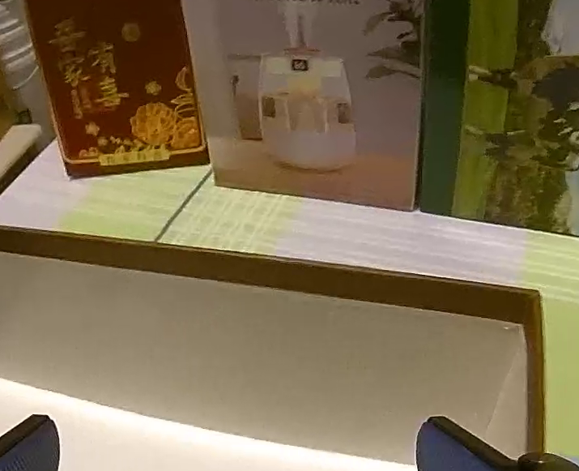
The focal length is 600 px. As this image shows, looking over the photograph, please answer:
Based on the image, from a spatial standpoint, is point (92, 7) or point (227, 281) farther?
point (92, 7)

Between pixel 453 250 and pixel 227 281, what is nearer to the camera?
pixel 227 281

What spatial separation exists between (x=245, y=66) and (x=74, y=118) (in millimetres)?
133

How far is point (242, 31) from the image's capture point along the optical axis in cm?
32.1

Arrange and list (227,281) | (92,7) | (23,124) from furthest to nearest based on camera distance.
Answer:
(23,124) > (92,7) > (227,281)

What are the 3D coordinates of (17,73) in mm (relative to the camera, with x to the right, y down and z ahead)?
(-588, -365, 1201)

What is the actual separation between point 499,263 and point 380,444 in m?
0.148

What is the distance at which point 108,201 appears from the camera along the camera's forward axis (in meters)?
0.401

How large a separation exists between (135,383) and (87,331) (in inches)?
1.42

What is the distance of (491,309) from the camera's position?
16.9 centimetres

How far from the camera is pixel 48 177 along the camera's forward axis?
1.406ft

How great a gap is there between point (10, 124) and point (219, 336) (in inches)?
46.13

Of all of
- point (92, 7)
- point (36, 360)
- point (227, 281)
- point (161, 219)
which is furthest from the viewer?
point (161, 219)

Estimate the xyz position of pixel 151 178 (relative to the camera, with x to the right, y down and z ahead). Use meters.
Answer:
(-0.096, -0.040, 0.416)

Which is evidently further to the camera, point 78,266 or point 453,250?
point 453,250

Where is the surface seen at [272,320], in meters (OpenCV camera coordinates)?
(-0.005, 0.028, 0.196)

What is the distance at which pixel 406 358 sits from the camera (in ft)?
0.629

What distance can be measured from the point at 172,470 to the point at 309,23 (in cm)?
23.2

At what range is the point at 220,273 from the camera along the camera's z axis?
0.616 feet

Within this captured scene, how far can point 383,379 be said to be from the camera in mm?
203

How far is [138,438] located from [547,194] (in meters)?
0.260

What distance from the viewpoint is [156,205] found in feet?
1.293

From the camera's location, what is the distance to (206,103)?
36.0cm
